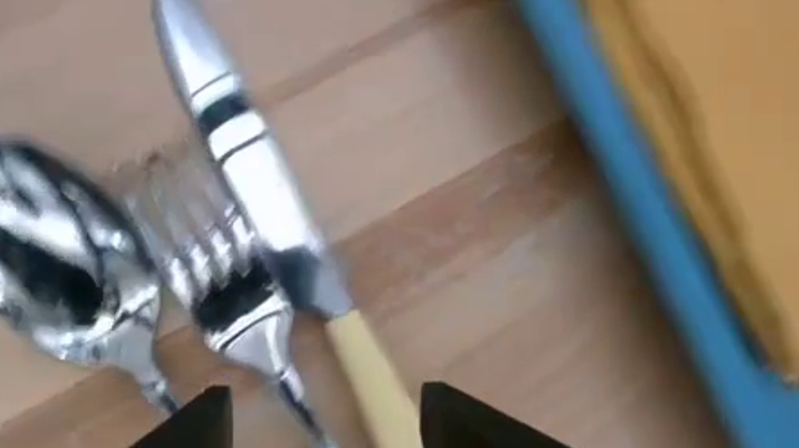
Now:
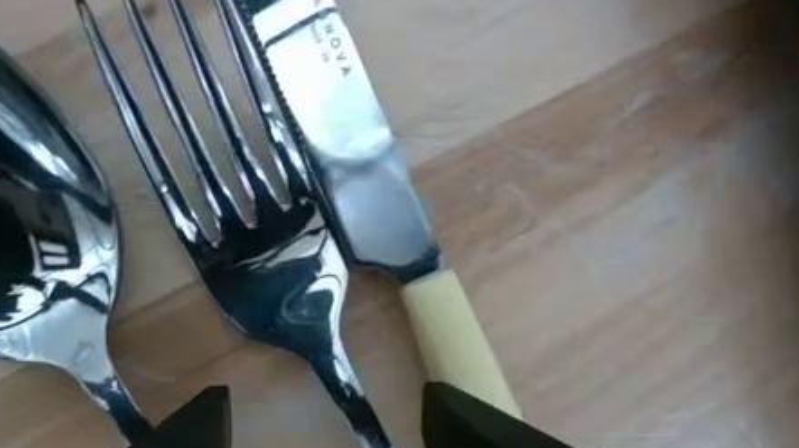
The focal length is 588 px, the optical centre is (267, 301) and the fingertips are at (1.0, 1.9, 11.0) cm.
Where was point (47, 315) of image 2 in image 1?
[117, 331]
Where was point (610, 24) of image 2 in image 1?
[464, 140]
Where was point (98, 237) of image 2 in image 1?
[146, 280]
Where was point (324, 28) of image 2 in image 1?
[266, 152]
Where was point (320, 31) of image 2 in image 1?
[263, 155]
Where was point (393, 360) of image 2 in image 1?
[327, 373]
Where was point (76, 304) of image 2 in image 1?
[134, 323]
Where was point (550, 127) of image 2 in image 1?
[428, 211]
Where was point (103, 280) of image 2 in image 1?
[150, 308]
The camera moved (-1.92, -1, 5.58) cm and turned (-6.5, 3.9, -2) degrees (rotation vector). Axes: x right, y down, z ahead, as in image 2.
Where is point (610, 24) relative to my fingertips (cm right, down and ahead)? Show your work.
Match in image 1: (464, 140)
Lens distortion: small
Without the rotation = (464, 140) rotated by (6.5, -3.9, 2) degrees = (434, 76)
Disparity in x = 434 - 610 = -176 px
Pixels from centre = 434 - 267 = 167 px
Depth = (focal length * move right - pixels from centre * move ahead) / disparity = (588 * (-1.92) - 167 * 5.58) / (-176) = (-1128.96 - 931.86) / (-176) = -2060.82 / (-176) = 11.7 cm
Right of the camera = (x - centre x) * depth / focal length = (610 - 267) * 11.7 / 588 = 6.8 cm
Down from the camera = (y - centre y) * depth / focal length = (24 - 301) * 11.7 / 588 = -5.5 cm
From the fingertips = (right, down, depth) - fingertips = (6.8, -5.5, 11.7) - (1.0, 1.9, 11.0) = (5.8, -7.4, 0.7) cm
If I closed now, would that point be between the fingertips? no
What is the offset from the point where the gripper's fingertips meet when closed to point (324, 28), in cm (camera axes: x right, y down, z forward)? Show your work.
Match in image 1: (266, 152)
Lens distortion: small
Without the rotation = (266, 152) rotated by (6.5, -3.9, 2) degrees = (232, 78)
Disparity in x = 232 - 324 = -92 px
Pixels from centre = 232 - 267 = -35 px
Depth = (focal length * move right - pixels from centre * move ahead) / disparity = (588 * (-1.92) - (-35) * 5.58) / (-92) = (-1128.96 - (-195.3)) / (-92) = -933.66 / (-92) = 10.1 cm
Right of the camera = (x - centre x) * depth / focal length = (324 - 267) * 10.1 / 588 = 1.0 cm
Down from the camera = (y - centre y) * depth / focal length = (28 - 301) * 10.1 / 588 = -4.7 cm
From the fingertips = (right, down, depth) - fingertips = (1.0, -4.7, 10.1) - (1.0, 1.9, 11.0) = (0.0, -6.6, -0.9) cm
If I closed now, would that point be between the fingertips? no
